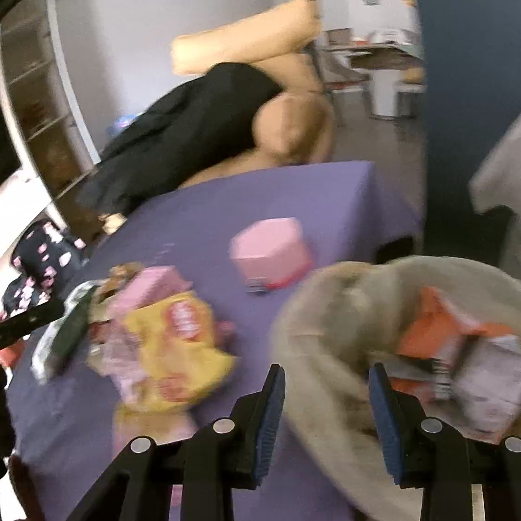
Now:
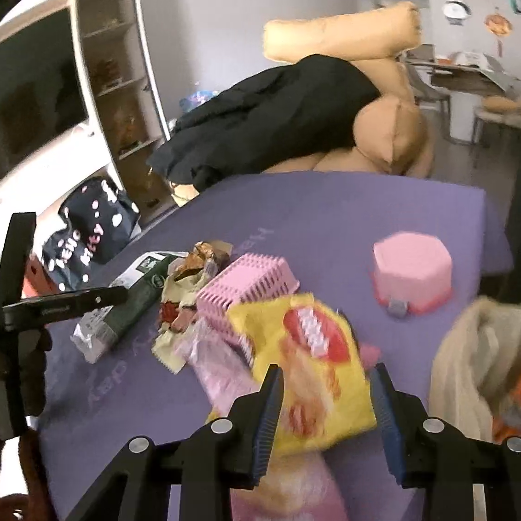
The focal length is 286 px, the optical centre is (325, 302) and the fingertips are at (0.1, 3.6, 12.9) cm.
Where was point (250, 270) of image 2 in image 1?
[146, 281]
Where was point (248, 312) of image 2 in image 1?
[137, 314]
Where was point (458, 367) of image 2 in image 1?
[287, 330]
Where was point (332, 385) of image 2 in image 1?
[199, 358]
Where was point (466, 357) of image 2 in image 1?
[305, 320]
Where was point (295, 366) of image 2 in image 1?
[169, 349]
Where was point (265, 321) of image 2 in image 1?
[148, 319]
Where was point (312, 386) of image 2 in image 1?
[183, 362]
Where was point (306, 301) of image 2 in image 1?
[183, 297]
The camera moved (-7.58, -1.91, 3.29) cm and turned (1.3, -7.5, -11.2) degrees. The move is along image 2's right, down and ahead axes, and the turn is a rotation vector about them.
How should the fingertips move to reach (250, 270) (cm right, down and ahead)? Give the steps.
Match in image 1: (146, 281)
Lens distortion: too large to triangulate
Depth by eye ≈ 22.6 cm
Right of the camera ≈ -6.1 cm
Down from the camera ≈ -2.7 cm
From the fingertips = (right, down, depth) - fingertips = (-6.1, -2.7, 22.6) - (0.1, 3.6, 12.9) = (-6.2, -6.3, 9.7) cm
Between the fingers? no
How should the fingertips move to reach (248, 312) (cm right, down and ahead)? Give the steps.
Match in image 1: (137, 314)
Lens distortion: too large to triangulate
Depth by eye ≈ 18.7 cm
Right of the camera ≈ -5.2 cm
Down from the camera ≈ 0.7 cm
From the fingertips = (right, down, depth) - fingertips = (-5.2, 0.7, 18.7) - (0.1, 3.6, 12.9) = (-5.3, -2.9, 5.8) cm
Between the fingers? no
